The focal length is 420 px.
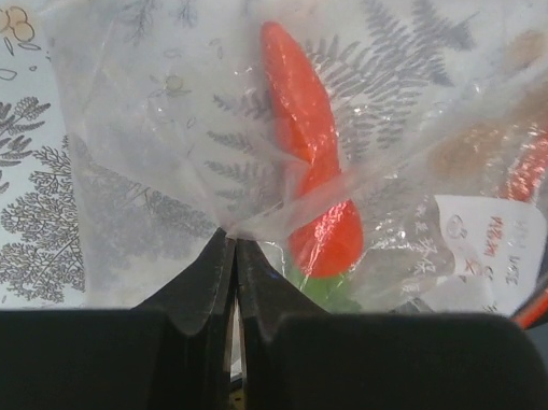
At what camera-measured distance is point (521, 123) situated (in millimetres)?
228

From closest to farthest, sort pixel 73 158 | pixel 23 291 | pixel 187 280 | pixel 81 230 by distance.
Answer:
pixel 187 280 < pixel 73 158 < pixel 81 230 < pixel 23 291

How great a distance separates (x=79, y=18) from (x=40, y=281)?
171 mm

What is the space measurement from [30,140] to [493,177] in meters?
0.247

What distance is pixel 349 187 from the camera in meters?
0.243

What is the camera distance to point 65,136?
0.622 feet

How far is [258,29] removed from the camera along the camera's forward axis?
17.2 cm

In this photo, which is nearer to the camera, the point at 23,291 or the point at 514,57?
the point at 514,57

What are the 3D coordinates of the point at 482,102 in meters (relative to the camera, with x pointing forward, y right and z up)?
(0.216, 0.104, 0.051)

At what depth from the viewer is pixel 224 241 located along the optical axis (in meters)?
0.127

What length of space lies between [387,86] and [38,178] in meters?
0.177

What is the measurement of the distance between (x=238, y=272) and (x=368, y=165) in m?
0.139

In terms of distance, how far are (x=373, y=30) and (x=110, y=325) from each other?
0.179 meters

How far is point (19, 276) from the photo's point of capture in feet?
0.816

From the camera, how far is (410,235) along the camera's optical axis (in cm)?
27.6

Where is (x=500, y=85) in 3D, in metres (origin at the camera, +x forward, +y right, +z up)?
(0.211, 0.110, 0.058)

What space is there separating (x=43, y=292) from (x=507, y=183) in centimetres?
29.1

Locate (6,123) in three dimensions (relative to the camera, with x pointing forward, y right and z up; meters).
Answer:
(0.180, -0.121, 0.037)

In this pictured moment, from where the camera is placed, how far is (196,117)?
196 mm

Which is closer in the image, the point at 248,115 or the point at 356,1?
the point at 356,1

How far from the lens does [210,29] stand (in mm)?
168

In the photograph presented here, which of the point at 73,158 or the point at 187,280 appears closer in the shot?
the point at 187,280

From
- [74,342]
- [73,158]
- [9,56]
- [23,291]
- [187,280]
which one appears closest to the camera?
[74,342]
